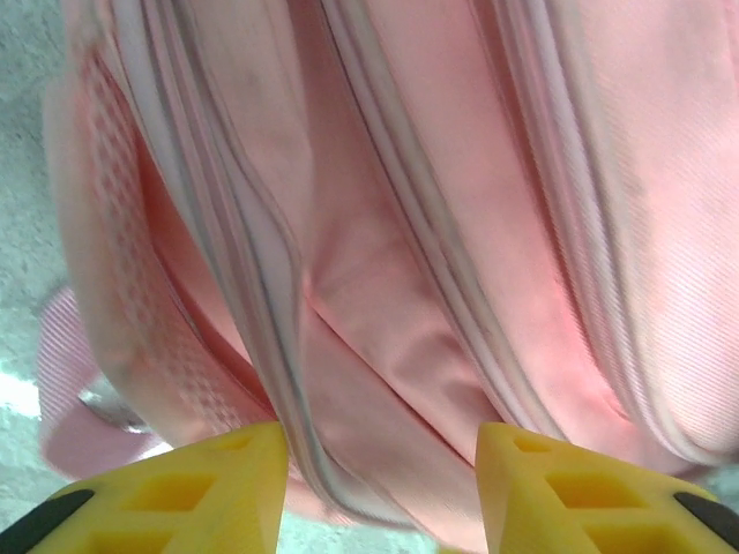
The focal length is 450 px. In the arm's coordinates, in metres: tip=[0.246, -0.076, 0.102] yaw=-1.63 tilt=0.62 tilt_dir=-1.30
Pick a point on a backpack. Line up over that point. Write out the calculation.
Backpack: pixel (394, 305)
Going straight down, the gripper lands at: (324, 396)
Offset right in the image ≈ 0.021 m
Offset up in the image ≈ 0.019 m
Image right, in the arm's axes = (cos(yaw), sin(yaw)) = (cos(-1.63), sin(-1.63)) = (-0.059, -0.998)
Image up, in the arm's axes = (-sin(yaw), cos(yaw)) = (0.998, -0.059)
Move = offset right × image right + offset up × image up = 0.021 × (-0.059, -0.998) + 0.019 × (0.998, -0.059) = (0.018, -0.022) m
Target = tip + move = (0.246, -0.076) + (0.018, -0.022) = (0.264, -0.098) m
Distance to move = √(0.018² + (-0.022)²) = 0.028 m
Lined up before moving (within 0.02 m)? 0.028 ≥ 0.02, so no
